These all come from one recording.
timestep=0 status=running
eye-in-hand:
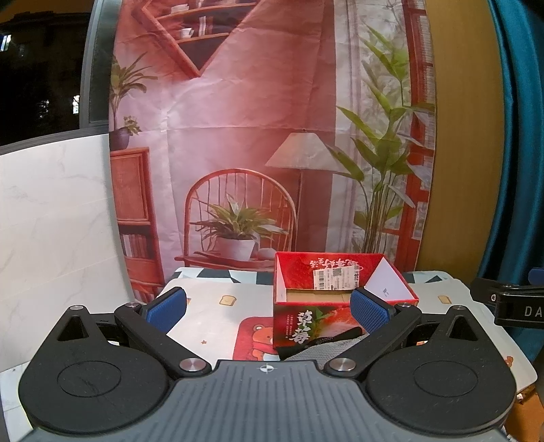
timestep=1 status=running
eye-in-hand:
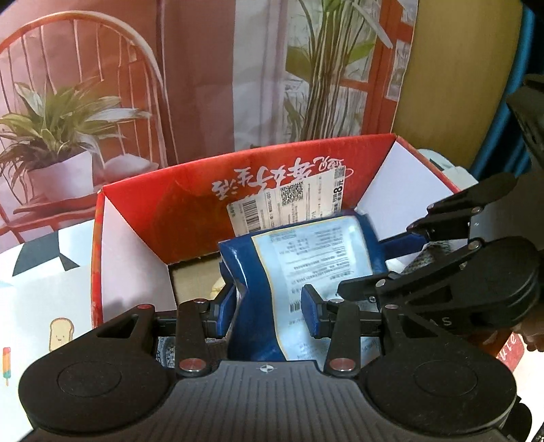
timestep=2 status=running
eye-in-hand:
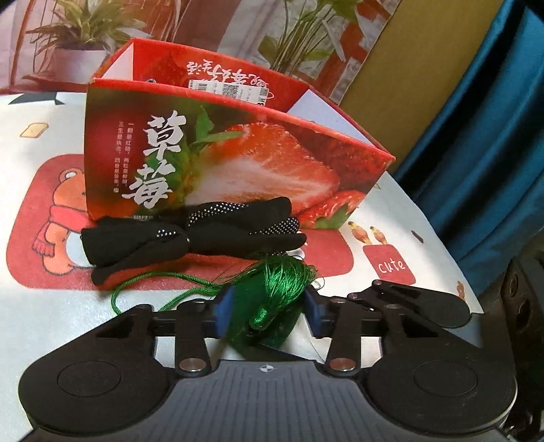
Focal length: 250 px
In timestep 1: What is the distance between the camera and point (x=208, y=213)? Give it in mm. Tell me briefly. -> About 218 mm from the camera.
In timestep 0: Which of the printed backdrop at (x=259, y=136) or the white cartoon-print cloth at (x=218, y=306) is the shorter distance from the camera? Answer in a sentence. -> The white cartoon-print cloth is nearer.
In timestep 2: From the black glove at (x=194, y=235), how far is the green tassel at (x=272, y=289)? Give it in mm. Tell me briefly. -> Estimated: 83 mm.
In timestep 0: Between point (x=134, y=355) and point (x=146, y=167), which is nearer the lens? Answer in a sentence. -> The nearer one is point (x=134, y=355).
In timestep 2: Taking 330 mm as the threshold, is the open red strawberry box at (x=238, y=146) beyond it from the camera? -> nope
